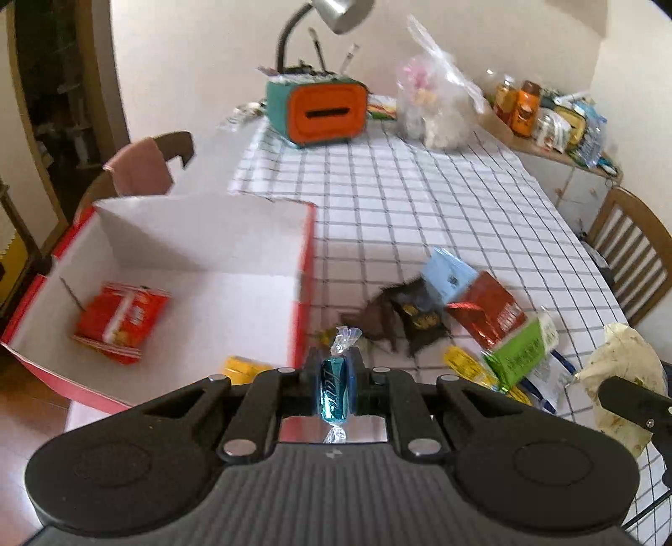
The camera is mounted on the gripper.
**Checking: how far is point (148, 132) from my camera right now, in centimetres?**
94.0

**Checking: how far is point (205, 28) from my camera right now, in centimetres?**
69.7

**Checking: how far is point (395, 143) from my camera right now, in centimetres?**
66.6

